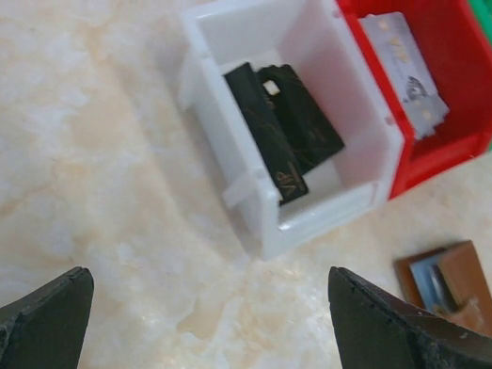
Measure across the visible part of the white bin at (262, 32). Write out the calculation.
Physical span ≈ 13.0 cm
Opposite edges: (210, 142), (367, 68)
Span in the image = √((367 - 210)² + (142 - 68)²) = 174 px
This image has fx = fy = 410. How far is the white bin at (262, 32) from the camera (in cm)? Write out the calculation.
Depth = focal length · physical span / span in the image = 410 · 13.0 / 174 = 30.6 cm
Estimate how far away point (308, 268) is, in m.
0.345
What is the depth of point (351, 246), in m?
0.357
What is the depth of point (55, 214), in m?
0.307
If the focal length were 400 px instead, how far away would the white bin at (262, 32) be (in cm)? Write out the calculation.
Depth = focal length · physical span / span in the image = 400 · 13.0 / 174 = 29.9 cm
